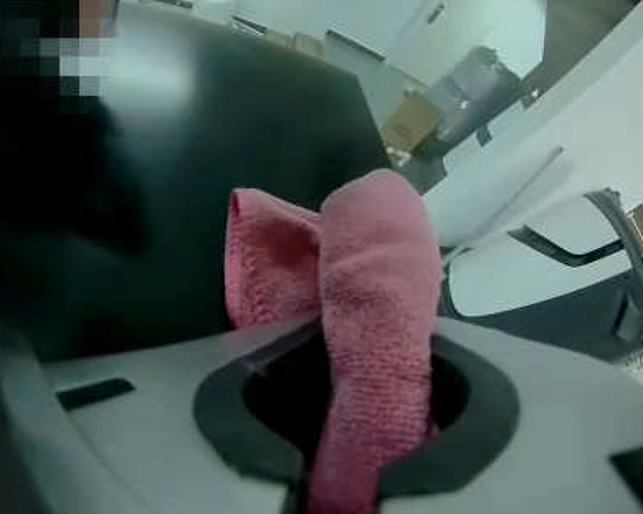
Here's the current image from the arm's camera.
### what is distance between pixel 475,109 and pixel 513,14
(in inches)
91.5 in

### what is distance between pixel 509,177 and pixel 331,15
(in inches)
115.4 in

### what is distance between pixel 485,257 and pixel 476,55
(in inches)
68.7 in

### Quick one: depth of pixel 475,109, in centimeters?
157.8 cm

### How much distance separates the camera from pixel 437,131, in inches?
71.8 in

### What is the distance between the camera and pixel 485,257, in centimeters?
106.6 cm

